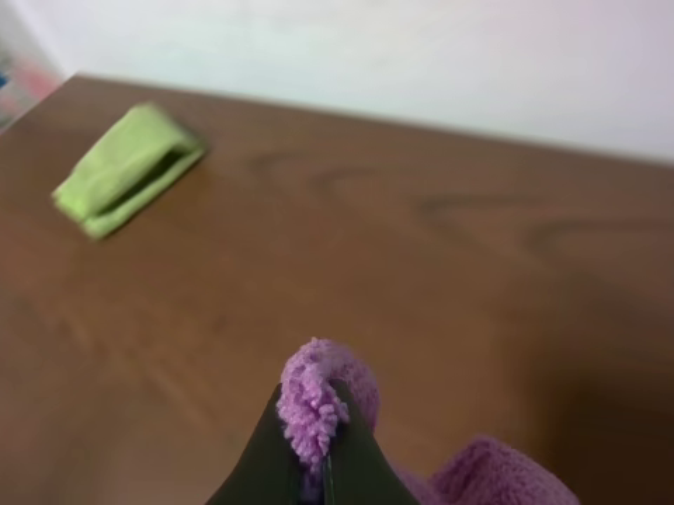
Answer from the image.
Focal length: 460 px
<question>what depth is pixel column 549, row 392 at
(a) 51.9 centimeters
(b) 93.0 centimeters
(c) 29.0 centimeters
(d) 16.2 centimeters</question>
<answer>c</answer>
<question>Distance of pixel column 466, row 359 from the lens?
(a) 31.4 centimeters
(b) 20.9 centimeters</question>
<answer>a</answer>
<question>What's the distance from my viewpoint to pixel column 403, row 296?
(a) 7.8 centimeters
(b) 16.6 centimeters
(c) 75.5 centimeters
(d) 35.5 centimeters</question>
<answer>d</answer>
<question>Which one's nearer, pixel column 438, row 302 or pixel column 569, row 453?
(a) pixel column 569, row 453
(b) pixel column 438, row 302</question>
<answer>a</answer>
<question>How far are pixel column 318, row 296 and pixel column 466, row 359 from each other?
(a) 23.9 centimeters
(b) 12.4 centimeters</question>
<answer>b</answer>
